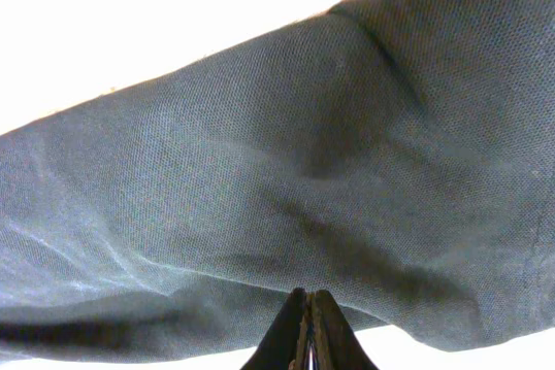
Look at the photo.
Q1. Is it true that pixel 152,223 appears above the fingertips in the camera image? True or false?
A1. True.

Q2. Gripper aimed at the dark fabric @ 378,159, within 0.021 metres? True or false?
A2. False

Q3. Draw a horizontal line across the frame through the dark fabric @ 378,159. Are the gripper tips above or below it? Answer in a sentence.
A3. In the frame, the gripper tips are below the dark fabric @ 378,159.

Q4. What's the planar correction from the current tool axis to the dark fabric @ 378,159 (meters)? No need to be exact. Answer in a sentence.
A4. Go 0.02 metres right and 0.03 metres up.

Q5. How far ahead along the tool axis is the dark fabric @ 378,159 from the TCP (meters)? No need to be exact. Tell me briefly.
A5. The dark fabric @ 378,159: 0.04 metres.

